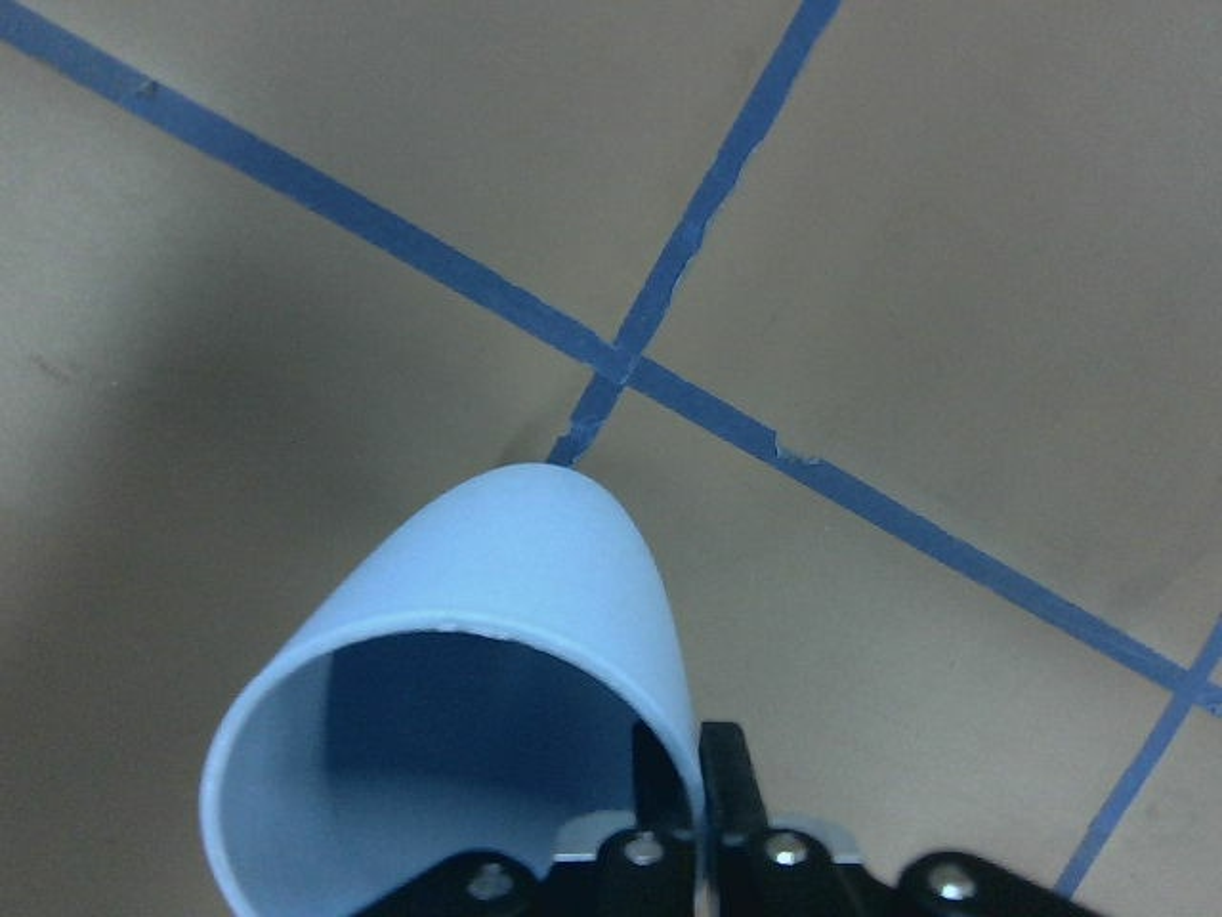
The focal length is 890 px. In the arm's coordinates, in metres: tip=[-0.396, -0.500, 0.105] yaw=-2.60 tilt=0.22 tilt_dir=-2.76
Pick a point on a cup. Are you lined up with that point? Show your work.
Cup: pixel (451, 707)
Spot straight below the gripper: (580, 601)
Offset right in the image ≈ -0.040 m
Offset up in the image ≈ -0.009 m
Image right, in the arm's axes = (cos(yaw), sin(yaw)) = (cos(-2.60), sin(-2.60)) = (-0.857, -0.516)
Image up, in the arm's axes = (-sin(yaw), cos(yaw)) = (0.516, -0.857)
Move = offset right × image right + offset up × image up = -0.040 × (-0.857, -0.516) + (-0.009) × (0.516, -0.857) = (0.030, 0.028) m
Goal = tip + move = (-0.396, -0.500) + (0.030, 0.028) = (-0.366, -0.472) m
Distance to move = √(0.030² + 0.028²) = 0.041 m
Lined up (within 0.02 m)? 0.041 ≥ 0.02, so no
